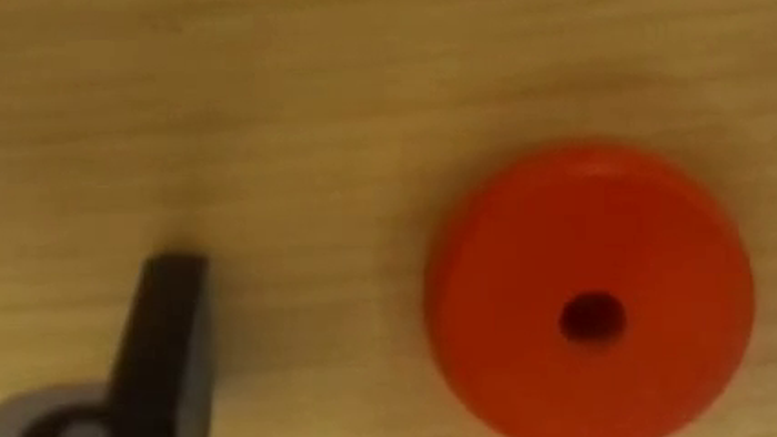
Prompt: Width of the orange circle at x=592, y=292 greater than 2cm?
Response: Yep

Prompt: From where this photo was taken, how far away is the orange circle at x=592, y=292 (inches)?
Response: Approximately 5.9in.

